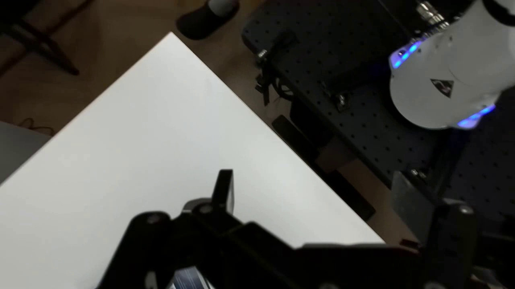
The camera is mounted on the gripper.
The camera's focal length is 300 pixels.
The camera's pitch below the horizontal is 79 degrees.
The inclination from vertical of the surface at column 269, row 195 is 90 degrees.
